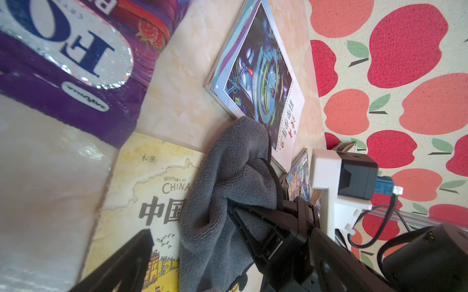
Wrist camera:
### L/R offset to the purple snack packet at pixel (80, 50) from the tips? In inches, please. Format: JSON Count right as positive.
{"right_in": -3.3}

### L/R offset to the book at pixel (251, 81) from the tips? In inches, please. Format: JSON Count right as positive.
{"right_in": 1.2}

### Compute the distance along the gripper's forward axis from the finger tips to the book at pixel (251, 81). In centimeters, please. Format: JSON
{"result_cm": 19.2}

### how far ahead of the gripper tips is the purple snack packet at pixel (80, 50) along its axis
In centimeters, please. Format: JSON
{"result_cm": 4.0}

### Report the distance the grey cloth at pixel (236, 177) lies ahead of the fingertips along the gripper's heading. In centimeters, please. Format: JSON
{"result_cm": 7.6}

